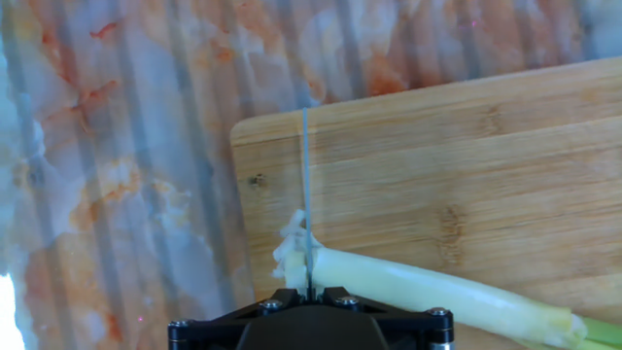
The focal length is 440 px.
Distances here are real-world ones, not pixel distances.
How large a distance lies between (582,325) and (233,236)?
0.779 ft

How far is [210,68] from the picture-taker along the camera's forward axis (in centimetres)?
31.5

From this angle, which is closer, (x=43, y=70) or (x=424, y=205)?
(x=424, y=205)

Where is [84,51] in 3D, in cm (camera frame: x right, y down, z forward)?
(-16.7, -9.4, 31.8)

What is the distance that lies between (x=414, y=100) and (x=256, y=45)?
118 mm

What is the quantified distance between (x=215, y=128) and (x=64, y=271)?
152 millimetres

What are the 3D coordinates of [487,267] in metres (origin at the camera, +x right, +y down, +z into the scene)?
(0.114, 0.057, 0.291)

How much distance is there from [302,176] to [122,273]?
15.1 centimetres

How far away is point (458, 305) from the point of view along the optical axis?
0.924 ft

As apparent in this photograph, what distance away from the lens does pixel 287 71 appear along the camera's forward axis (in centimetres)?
31.3

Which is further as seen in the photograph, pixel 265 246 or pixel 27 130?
pixel 27 130

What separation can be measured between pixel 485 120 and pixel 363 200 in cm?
9.6

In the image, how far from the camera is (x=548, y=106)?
288 mm

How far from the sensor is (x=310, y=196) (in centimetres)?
29.5

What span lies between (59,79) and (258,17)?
15.1 centimetres

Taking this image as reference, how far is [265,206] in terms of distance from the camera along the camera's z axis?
29.7 cm

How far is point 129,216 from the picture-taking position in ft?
1.046

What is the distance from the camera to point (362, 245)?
0.294 metres

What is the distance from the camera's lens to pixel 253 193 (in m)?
0.297

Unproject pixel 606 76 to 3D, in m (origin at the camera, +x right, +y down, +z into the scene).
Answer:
(0.190, -0.068, 0.286)

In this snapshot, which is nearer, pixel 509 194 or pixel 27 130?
pixel 509 194
